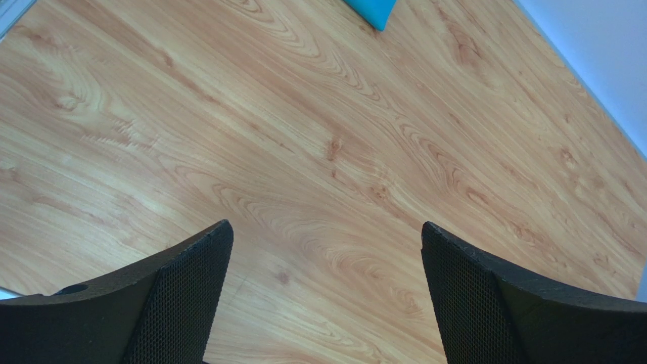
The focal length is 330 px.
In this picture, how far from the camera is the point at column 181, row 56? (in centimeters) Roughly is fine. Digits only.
35
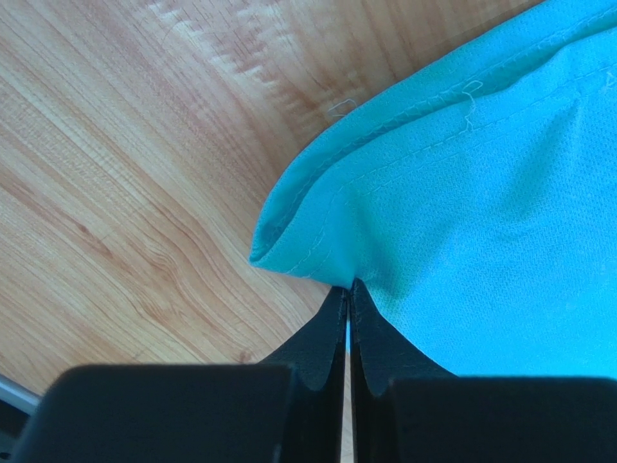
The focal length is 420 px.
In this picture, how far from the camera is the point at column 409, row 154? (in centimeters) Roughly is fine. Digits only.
12
